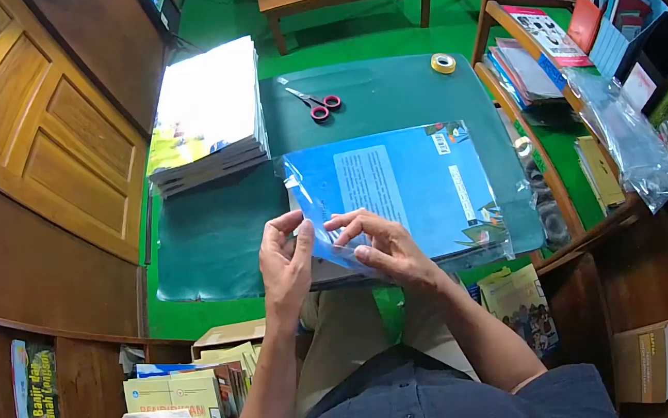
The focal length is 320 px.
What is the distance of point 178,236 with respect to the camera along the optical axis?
467 millimetres

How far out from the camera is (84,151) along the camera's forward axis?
3.181 feet

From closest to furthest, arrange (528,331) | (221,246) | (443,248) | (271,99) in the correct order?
(443,248), (221,246), (271,99), (528,331)

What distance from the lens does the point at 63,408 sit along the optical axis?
1.328 ft

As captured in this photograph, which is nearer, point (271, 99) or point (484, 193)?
point (484, 193)

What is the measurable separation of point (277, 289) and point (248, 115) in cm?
28.3

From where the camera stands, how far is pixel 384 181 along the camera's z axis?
1.478 ft

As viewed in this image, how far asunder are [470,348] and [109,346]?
884mm

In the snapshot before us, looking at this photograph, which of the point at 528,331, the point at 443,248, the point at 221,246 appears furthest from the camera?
the point at 528,331

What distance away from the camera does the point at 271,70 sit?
1446 mm

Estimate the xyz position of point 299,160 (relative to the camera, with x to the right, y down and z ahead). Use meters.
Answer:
(-0.052, -0.074, 0.478)

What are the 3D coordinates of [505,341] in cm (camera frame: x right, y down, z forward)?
(21.3, 15.5, 32.0)

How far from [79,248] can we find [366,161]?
41.01 inches

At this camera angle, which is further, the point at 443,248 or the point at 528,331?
the point at 528,331

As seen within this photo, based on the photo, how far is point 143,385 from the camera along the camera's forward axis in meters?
0.457

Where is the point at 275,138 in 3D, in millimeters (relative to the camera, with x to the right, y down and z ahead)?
(-96, -118, 517)

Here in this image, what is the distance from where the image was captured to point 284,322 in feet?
1.058

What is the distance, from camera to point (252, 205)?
47.6 cm

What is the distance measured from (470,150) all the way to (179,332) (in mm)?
1303

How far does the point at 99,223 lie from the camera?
992mm

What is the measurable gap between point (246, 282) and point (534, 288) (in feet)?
2.890

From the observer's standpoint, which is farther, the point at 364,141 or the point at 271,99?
the point at 271,99

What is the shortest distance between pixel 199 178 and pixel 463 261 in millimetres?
418
